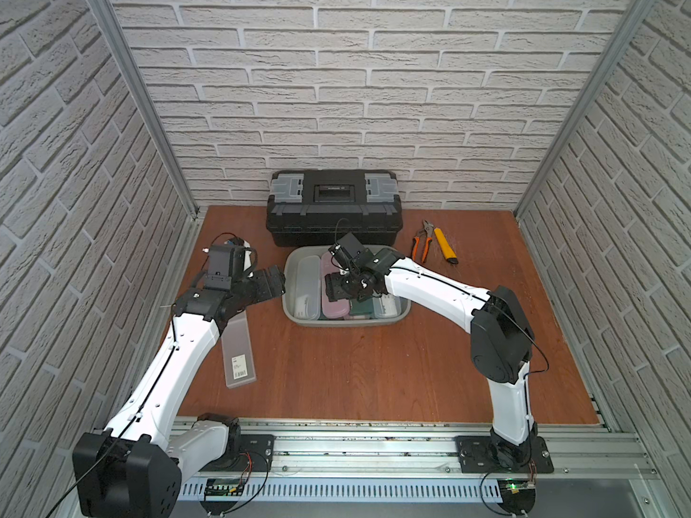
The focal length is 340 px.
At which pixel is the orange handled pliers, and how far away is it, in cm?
(427, 228), 117.1 cm
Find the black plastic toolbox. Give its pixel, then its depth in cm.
(341, 206), 99.8 cm
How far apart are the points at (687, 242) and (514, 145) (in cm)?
52.0
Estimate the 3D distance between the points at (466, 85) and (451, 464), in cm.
92.5
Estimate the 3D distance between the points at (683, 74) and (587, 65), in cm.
24.2
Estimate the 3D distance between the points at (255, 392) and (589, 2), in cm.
119.2
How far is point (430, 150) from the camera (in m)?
1.084
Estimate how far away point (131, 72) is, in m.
0.868
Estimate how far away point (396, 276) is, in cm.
61.9
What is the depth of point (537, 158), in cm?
110.0
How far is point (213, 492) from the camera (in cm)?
73.8
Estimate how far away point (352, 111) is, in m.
0.980
